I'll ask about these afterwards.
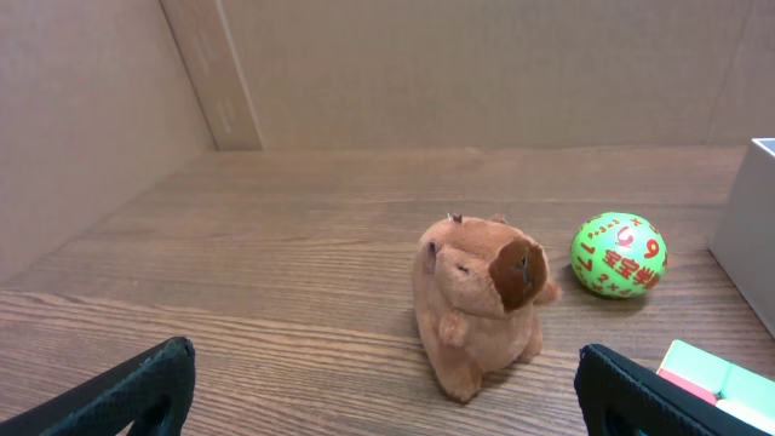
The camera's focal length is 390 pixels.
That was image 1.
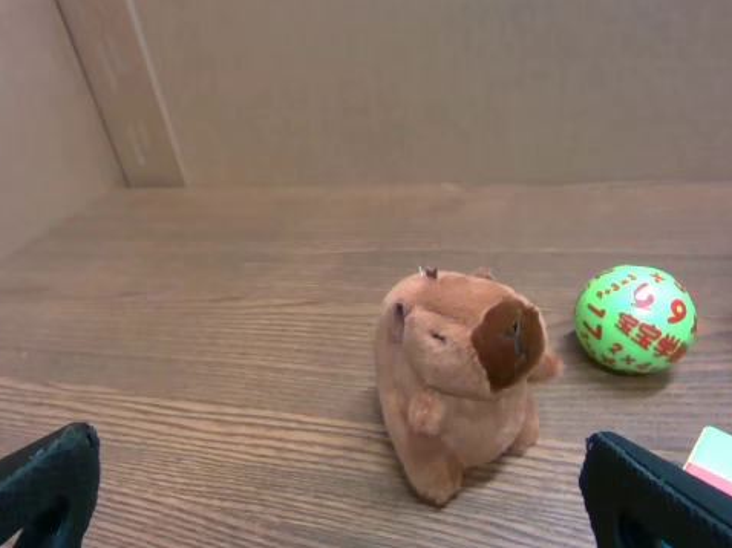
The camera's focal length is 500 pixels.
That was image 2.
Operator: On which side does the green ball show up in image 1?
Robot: right
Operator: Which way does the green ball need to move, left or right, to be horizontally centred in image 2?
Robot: left
